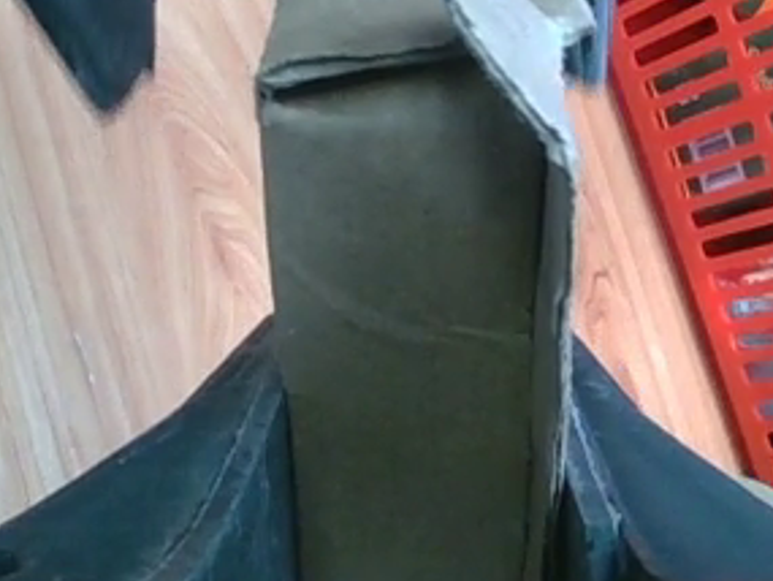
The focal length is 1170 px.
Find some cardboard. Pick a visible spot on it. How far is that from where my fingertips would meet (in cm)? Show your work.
Where the fingertips would meet: at (364, 355), depth ≈ 14.9 cm
Cardboard: at (427, 23), depth ≈ 10.7 cm
Forward = object depth − fingertip depth = 10.7 − 14.9 = -4.2 cm
Right of the fingertips ≈ 0.7 cm
Down from the fingertips ≈ -3.5 cm
Total distance = √(forward² + right² + down²) = √((-4.2)² + 0.7² + (-3.5)²) = 5.5 cm
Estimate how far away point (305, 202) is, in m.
0.108
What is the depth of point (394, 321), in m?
0.110
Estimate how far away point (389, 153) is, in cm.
10.5
